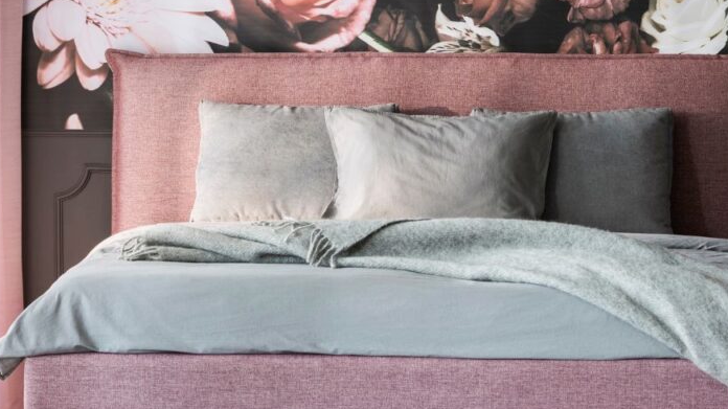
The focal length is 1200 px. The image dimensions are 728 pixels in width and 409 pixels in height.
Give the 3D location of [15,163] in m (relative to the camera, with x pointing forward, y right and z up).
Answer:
(3.96, -1.14, 0.13)

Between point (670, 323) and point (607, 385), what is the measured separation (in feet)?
0.66

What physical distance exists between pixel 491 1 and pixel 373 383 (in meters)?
1.70

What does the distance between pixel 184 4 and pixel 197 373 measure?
1665mm

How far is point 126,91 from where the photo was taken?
399cm

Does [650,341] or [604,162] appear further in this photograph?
[604,162]

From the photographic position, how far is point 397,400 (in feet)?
8.97

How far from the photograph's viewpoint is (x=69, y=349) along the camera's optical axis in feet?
9.13

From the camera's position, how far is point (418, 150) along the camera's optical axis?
3.58 meters

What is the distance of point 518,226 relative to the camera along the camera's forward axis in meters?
3.01

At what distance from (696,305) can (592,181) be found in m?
1.05

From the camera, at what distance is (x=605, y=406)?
8.86ft

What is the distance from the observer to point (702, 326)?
2.65 meters

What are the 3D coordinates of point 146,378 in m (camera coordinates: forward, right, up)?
(2.77, -0.49, -0.39)

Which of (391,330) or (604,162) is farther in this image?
(604,162)

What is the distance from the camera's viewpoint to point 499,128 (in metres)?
3.62

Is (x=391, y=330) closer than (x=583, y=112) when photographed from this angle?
Yes

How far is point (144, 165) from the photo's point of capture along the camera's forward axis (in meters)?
3.99

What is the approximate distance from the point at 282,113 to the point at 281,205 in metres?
0.32

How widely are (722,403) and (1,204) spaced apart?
2.37 meters

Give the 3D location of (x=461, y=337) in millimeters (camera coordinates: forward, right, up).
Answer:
(2718, 222, -300)
